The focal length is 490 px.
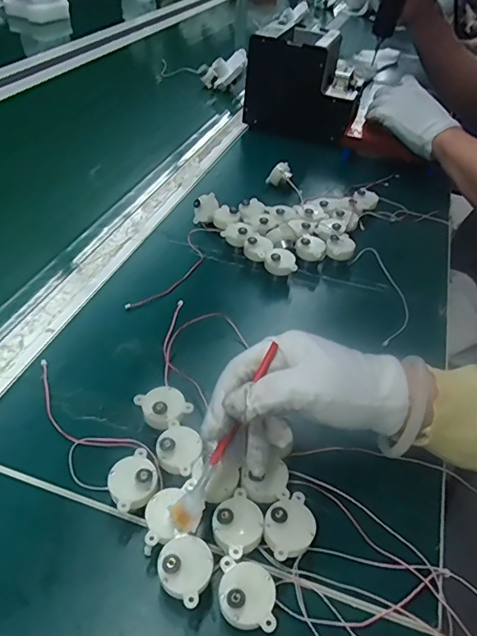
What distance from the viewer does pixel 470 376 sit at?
0.338 meters

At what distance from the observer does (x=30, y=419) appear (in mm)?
383

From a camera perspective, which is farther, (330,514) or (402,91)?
(402,91)

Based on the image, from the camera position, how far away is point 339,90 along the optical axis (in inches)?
30.08

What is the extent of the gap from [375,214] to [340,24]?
1237mm

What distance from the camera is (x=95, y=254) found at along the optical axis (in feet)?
1.788

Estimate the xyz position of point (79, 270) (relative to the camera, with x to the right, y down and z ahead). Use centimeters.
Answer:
(-16.9, -5.0, 52.3)

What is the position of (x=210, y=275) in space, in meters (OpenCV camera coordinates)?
(-0.030, -0.046, 0.539)

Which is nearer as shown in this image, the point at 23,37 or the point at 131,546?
the point at 131,546

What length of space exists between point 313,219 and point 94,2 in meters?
1.603

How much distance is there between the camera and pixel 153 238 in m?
0.574

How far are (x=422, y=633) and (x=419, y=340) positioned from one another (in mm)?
256

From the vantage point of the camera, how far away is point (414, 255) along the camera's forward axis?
56.6cm

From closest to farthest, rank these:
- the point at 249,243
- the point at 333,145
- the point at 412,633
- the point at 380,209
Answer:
the point at 412,633 → the point at 249,243 → the point at 380,209 → the point at 333,145

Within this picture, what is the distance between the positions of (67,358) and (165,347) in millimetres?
86

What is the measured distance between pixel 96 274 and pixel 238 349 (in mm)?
180

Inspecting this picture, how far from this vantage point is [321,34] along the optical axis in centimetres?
78.2

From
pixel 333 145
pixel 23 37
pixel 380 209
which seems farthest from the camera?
pixel 23 37

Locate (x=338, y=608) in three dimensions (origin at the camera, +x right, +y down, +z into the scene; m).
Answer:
(0.060, 0.175, 0.297)

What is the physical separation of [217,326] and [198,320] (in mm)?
19

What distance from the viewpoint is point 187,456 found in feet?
1.118

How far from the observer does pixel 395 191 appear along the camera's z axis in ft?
2.292

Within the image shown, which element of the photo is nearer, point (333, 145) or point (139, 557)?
point (139, 557)
